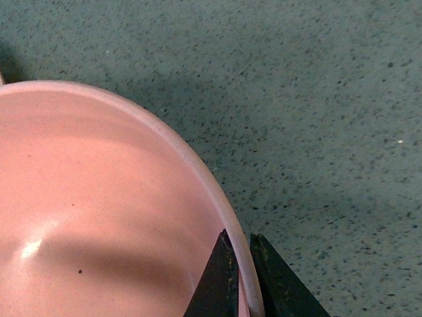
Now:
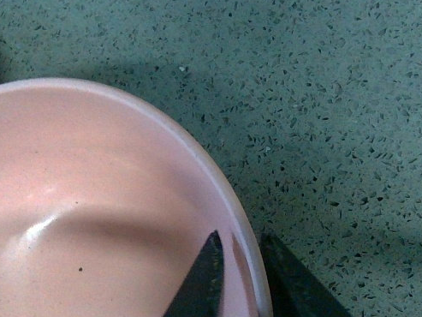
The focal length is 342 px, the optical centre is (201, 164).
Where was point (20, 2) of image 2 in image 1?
[50, 51]
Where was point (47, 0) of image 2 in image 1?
[70, 51]
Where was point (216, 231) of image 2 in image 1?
on the gripper
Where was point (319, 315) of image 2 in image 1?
on the gripper
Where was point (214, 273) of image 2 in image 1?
on the gripper
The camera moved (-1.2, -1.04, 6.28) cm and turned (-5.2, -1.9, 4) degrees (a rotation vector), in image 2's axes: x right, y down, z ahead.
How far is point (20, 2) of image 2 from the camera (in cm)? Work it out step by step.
Match in image 1: (50, 51)
Lens distortion: small
Corrected for the turn = (50, 51) rotated by (5.2, 1.9, -4) degrees = (50, 28)
Shift in x = 50 - 20 = 30 px
Pixels from centre = 50 - 201 = -151 px
Depth = (focal length * move right - pixels from centre * move ahead) / shift = (342 * (-1.2) - (-151) * 6.28) / 30 = (-410.4 - (-948.28)) / 30 = 537.88 / 30 = 17.9 cm
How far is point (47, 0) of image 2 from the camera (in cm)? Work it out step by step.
Match in image 1: (70, 51)
Lens distortion: small
Corrected for the turn = (70, 51) rotated by (5.2, 1.9, -4) degrees = (70, 27)
Shift in y = 27 - 0 = 27 px
Pixels from centre = 27 - 164 = -137 px
Depth = (focal length * move down - pixels from centre * move ahead) / shift = (342 * (-1.04) - (-137) * 6.28) / 27 = (-355.68 - (-860.36)) / 27 = 504.68 / 27 = 18.7 cm
